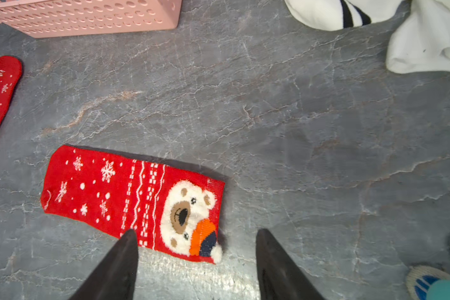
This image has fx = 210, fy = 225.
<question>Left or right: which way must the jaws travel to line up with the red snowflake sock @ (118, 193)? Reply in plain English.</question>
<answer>I'm going with left.</answer>
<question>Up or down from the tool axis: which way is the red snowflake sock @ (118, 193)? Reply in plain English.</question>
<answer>It's down in the gripper's frame.</answer>
